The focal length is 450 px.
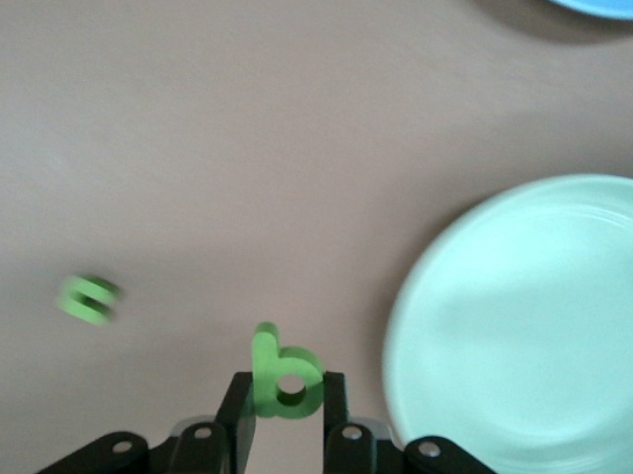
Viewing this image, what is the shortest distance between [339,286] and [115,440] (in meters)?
0.17

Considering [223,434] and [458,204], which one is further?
[458,204]

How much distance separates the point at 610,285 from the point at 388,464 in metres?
0.21

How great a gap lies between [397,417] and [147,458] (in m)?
0.15

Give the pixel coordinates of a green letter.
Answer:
[283, 376]

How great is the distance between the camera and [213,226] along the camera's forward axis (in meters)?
0.26

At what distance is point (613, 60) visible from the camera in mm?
241

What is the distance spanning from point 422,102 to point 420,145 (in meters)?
0.02

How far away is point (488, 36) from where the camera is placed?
9.43 inches

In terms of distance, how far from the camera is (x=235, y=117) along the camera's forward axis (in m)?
0.25

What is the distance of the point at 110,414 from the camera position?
275mm

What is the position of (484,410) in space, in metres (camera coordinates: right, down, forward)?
(0.100, 0.104, 0.265)

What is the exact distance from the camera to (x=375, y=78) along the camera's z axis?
0.798ft

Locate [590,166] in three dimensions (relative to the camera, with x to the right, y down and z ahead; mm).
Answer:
(153, -40, 250)

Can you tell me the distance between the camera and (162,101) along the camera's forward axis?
0.25 meters

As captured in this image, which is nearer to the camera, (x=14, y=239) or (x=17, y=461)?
(x=14, y=239)

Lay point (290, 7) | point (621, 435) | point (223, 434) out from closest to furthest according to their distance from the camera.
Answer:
point (223, 434) < point (290, 7) < point (621, 435)

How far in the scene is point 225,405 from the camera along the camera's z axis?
0.14 m
